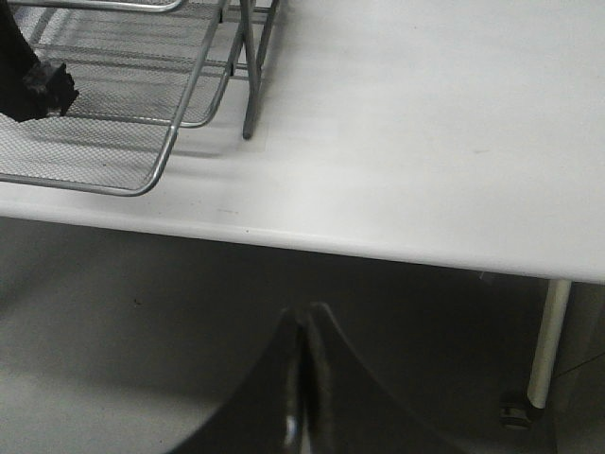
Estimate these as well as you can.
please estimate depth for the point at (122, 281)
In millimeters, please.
That's 1251 millimeters.
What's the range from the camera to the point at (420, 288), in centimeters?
Depth: 118.0 centimeters.
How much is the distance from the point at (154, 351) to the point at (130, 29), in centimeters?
About 82.1 centimeters.
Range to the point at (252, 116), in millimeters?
Roughly 506 millimeters from the viewpoint.
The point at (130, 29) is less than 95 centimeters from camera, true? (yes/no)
yes
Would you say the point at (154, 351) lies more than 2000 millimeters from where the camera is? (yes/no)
no
